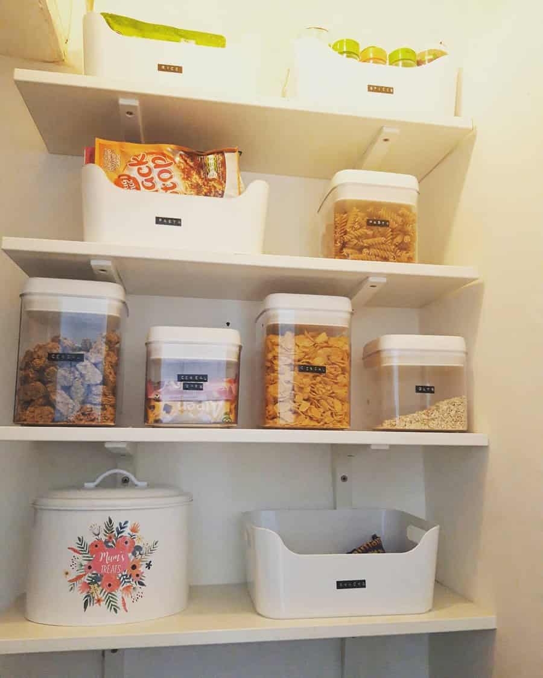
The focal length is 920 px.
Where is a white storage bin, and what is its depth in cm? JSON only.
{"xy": [336, 574], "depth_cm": 156.1}
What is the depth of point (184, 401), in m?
1.576
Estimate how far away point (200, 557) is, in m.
1.777
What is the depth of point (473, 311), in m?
1.736
